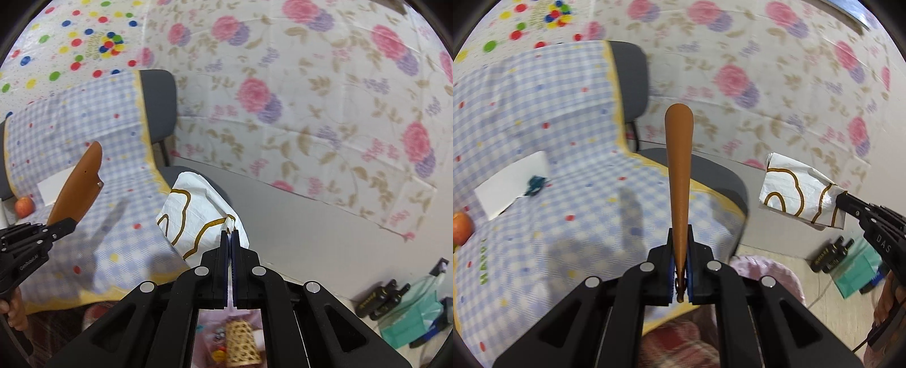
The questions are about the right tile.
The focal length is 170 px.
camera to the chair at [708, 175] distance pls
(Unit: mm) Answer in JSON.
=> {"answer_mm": 369}
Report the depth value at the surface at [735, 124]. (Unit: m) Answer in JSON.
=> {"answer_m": 0.524}
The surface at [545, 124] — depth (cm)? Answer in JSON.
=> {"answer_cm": 29.1}
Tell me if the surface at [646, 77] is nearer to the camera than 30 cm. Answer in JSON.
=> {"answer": false}
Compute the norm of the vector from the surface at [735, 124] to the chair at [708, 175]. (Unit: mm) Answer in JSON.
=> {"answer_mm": 272}
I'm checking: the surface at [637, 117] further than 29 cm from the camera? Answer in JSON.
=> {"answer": true}
